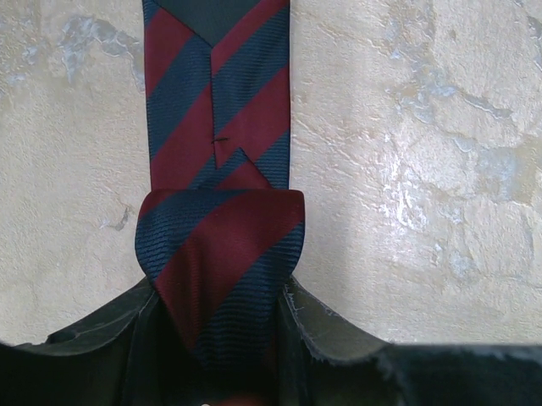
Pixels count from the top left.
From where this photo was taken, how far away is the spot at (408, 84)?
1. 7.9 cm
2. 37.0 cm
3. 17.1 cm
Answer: 3
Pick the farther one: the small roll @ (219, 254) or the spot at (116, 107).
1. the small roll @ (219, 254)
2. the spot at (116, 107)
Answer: 2
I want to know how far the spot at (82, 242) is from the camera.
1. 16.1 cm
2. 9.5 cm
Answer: 1
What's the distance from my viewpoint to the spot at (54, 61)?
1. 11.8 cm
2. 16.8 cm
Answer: 2
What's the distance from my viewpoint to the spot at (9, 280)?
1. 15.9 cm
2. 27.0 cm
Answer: 1
